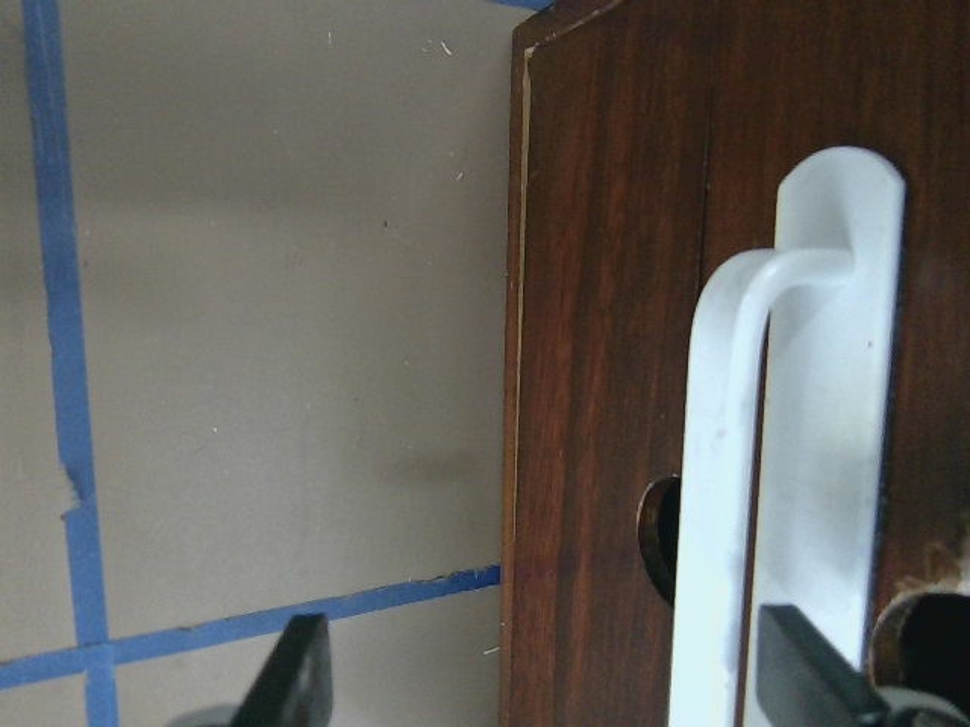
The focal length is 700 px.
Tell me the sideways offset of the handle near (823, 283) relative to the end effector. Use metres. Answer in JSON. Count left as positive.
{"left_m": -0.06}
